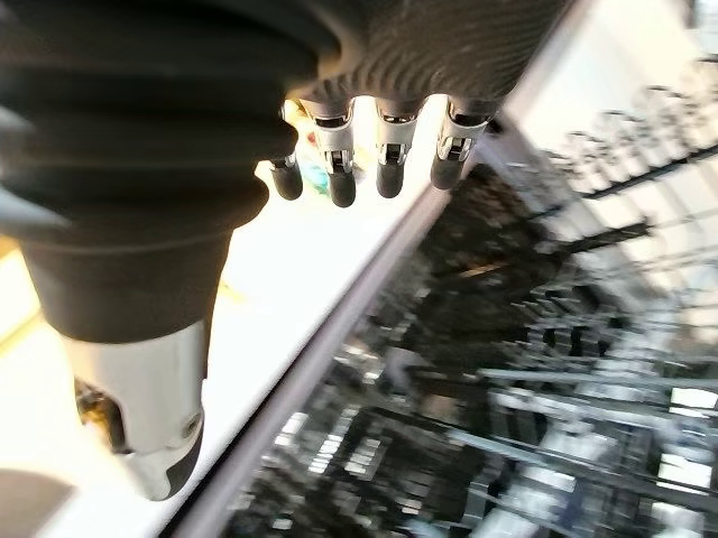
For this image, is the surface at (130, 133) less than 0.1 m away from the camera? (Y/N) Y
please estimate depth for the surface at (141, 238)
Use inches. 2.1
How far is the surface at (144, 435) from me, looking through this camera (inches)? 3.1
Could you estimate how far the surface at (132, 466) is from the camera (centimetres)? 8.2
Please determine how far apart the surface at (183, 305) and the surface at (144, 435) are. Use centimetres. 3.5
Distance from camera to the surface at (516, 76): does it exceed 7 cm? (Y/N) Y
